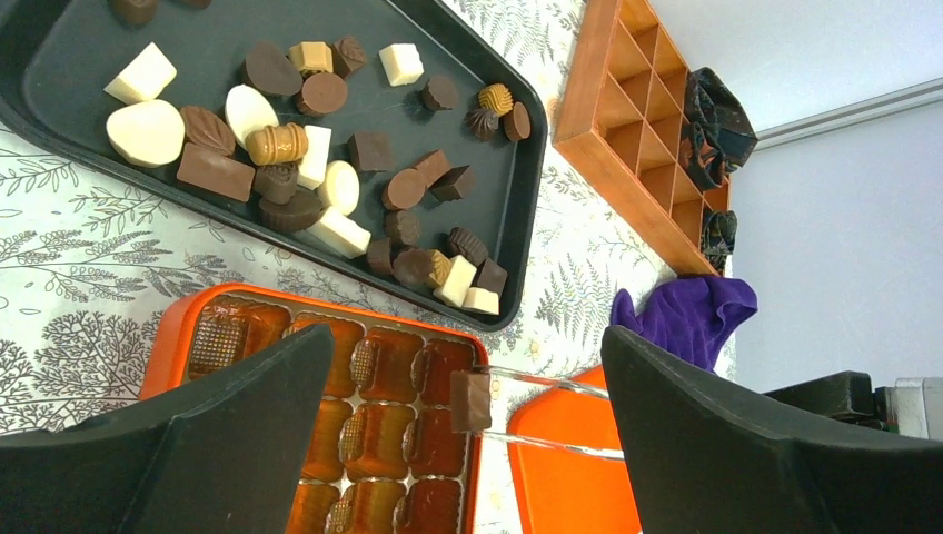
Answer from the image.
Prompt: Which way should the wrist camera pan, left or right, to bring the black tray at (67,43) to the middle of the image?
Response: Left.

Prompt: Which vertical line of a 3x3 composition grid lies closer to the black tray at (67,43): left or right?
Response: Left.

